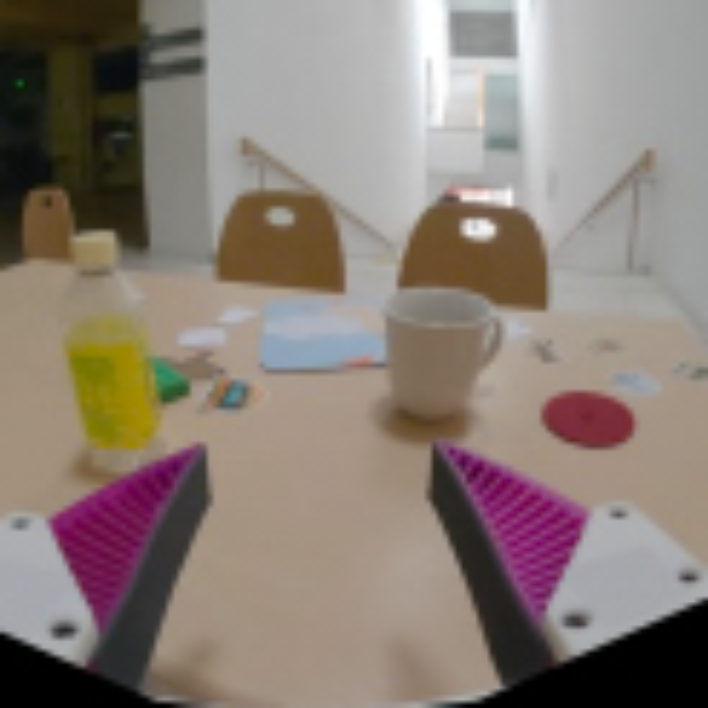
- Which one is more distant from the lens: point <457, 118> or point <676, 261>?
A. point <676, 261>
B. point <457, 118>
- B
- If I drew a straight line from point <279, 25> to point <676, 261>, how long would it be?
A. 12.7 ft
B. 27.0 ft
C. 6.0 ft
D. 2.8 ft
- A
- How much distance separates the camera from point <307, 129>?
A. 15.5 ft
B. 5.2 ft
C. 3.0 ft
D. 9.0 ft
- A
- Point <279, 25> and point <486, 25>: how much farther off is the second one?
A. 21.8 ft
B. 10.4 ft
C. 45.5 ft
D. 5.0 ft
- B
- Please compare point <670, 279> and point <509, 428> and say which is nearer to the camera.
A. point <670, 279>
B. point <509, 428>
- B
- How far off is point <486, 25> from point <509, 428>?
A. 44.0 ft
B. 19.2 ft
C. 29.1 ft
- C
